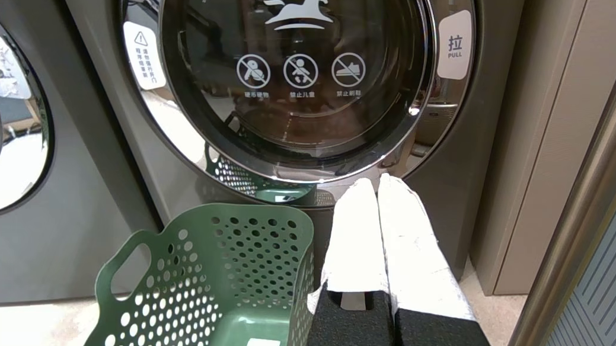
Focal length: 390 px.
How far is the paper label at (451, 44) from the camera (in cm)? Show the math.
Real span: about 4.9 cm
Edge pixels: (440, 44), (472, 45)
Span in the image = sqrt((472 - 440)^2 + (45 - 44)^2) = 32 px
Distance = focal length * real span / span in the image = 390 * 4.9 / 32 = 59.7 cm
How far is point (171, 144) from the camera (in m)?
0.68
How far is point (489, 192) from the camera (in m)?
0.82
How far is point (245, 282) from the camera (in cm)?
86.0
